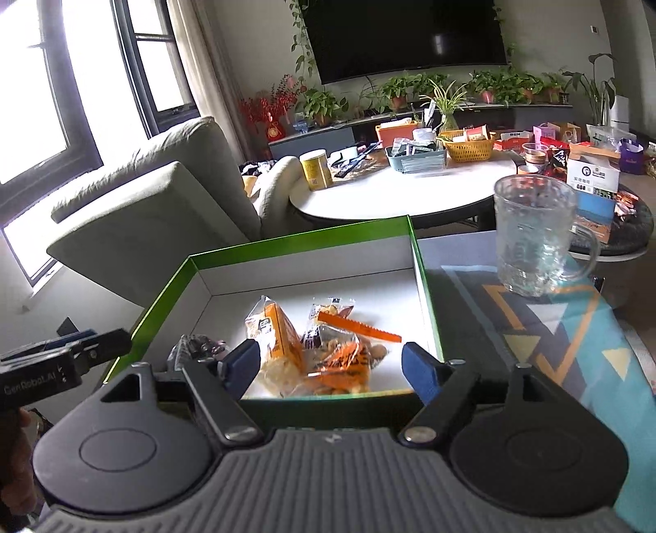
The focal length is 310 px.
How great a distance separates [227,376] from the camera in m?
0.10

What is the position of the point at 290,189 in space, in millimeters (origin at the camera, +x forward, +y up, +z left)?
(1004, 280, 136)

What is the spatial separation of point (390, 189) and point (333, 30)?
1953mm

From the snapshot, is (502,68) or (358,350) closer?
(358,350)

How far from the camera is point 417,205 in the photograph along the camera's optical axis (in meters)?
0.69

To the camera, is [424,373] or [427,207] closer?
[424,373]

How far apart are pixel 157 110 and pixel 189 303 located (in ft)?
6.17

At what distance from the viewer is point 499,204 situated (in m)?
0.24

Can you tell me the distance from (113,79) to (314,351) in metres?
1.99

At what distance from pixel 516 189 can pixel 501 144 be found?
2.14m

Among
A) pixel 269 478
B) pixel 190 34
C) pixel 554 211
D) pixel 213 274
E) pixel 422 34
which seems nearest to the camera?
pixel 269 478

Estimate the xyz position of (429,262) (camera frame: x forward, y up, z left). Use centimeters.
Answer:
(34.5, 1.2, -11.6)

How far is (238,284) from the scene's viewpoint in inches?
14.95

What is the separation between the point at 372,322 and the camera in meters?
0.29

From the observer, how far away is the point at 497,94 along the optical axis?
6.051 ft

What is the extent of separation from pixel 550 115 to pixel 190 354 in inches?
112.83

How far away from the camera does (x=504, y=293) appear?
271mm

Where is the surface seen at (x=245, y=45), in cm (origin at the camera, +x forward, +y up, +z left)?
(192.8, 187.2, 70.7)

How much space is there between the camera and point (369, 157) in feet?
3.36

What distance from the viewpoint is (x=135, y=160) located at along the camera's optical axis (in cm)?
54.0

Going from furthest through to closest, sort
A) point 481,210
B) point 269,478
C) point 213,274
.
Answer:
point 481,210 > point 213,274 > point 269,478

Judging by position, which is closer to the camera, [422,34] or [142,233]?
[142,233]

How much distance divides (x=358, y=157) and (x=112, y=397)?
1043 mm
